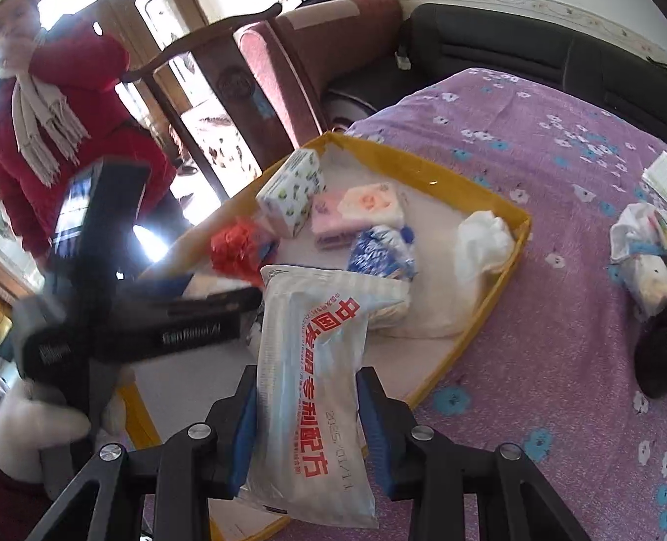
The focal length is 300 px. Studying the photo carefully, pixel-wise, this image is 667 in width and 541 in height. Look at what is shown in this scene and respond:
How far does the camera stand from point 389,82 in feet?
3.930

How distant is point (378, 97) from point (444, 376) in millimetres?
1269

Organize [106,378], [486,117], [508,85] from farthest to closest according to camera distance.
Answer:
[508,85], [486,117], [106,378]

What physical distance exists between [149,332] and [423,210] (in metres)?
0.237

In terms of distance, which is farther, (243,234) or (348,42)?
(348,42)

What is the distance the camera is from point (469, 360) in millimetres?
185

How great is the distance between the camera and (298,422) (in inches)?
4.25

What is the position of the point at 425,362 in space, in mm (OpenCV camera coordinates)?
(61, 59, 186)

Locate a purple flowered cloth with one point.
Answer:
(557, 162)

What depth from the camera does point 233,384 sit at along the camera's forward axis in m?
0.203

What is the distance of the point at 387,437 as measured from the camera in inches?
2.94

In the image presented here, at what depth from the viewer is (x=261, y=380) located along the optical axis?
0.113 m

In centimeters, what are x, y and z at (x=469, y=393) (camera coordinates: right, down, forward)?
(9.0, 7.8, 17.2)

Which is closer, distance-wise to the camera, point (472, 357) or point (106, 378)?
point (106, 378)

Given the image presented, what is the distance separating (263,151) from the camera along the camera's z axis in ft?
2.501

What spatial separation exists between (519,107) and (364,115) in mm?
901

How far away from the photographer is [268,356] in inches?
4.59

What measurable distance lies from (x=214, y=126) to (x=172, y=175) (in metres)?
1.009
